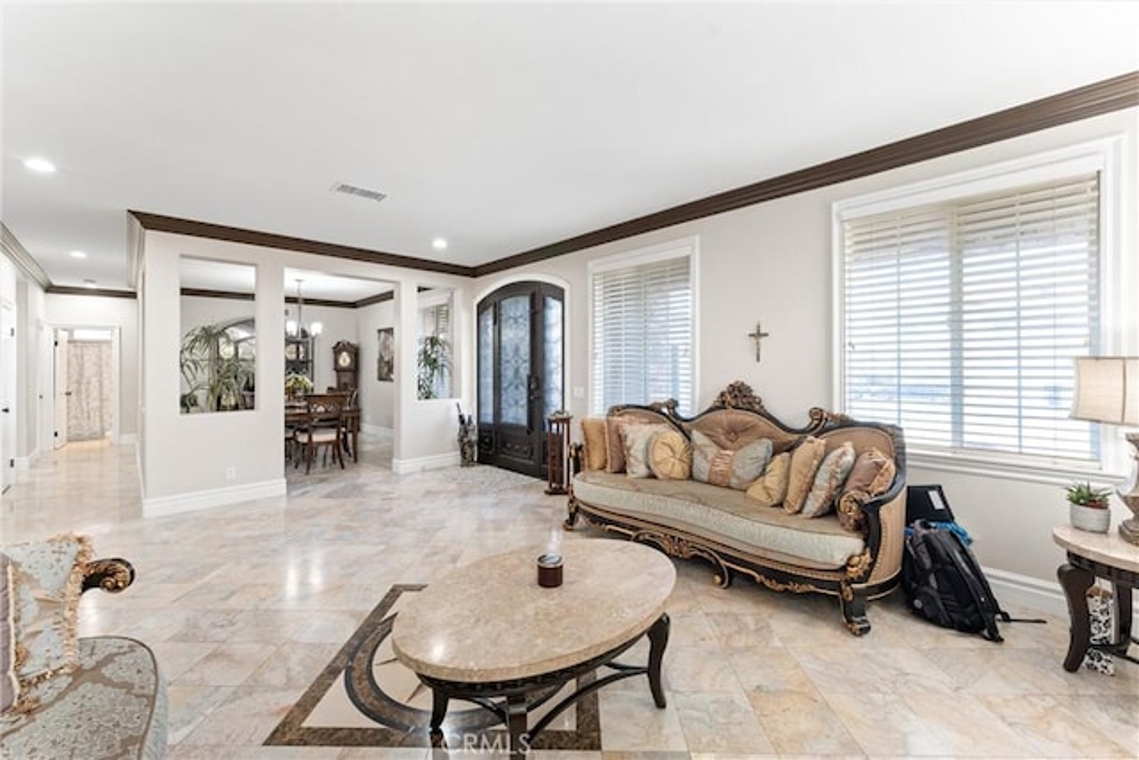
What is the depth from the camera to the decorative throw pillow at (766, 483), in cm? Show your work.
Opposite edges: (789, 452), (760, 503)
Actual span across the line of sight ≈ 37.6 cm
Apparent span = √((789 − 760)² + (503 − 452)²) = 59 px
Focal length ≈ 480 px
Depth = focal length × actual span / apparent span = 480 × 37.6 / 59 = 305.9 cm
